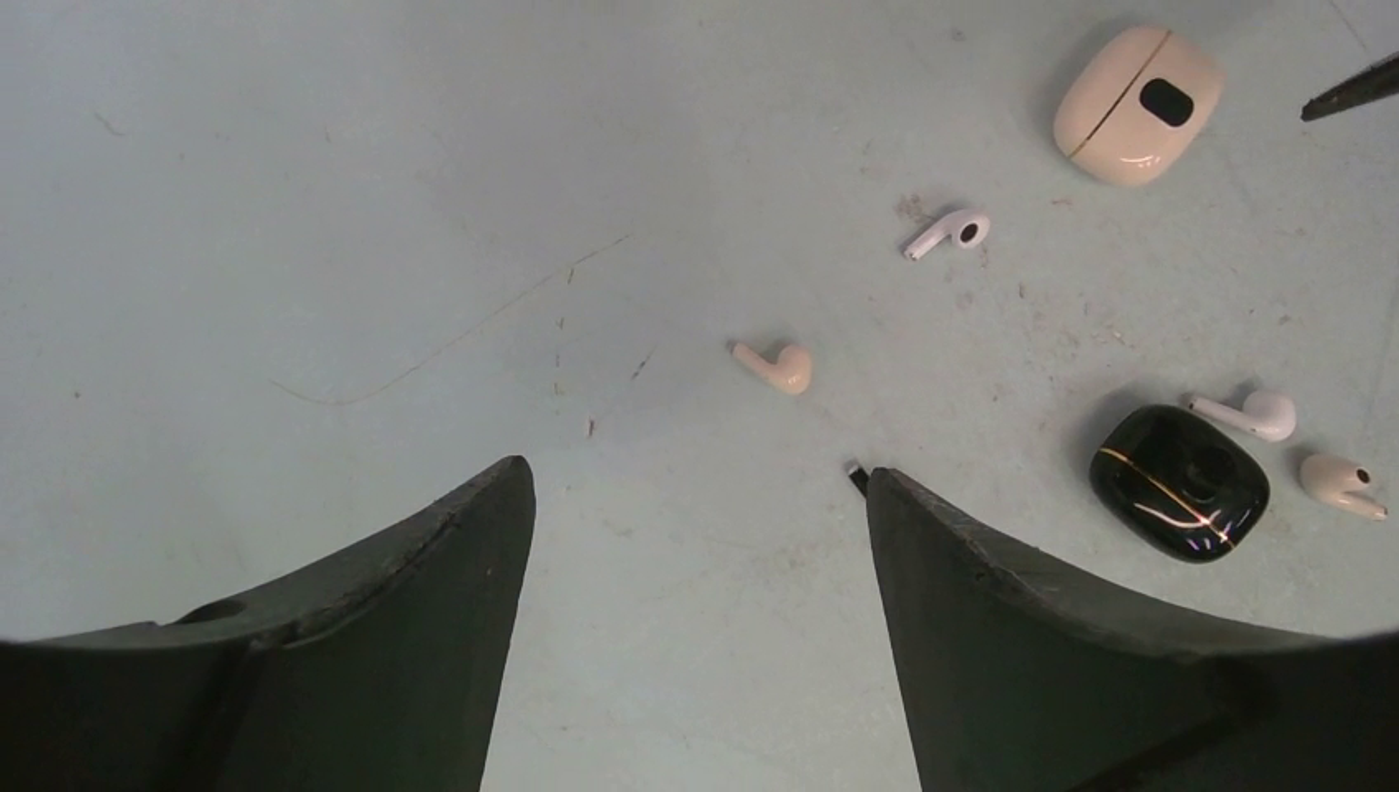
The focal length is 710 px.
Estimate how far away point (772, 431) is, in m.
0.28
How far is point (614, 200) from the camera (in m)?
0.29
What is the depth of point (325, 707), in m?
0.07
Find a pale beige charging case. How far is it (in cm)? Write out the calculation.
Pixel: (1144, 94)
Endpoints: (1087, 68), (1188, 145)
Span in the image = √((1188 - 1087)² + (145 - 68)²) = 127 px
Real span ≈ 4.4 cm
Distance = focal length · real span / span in the image = 710 · 4.4 / 127 = 24.6 cm
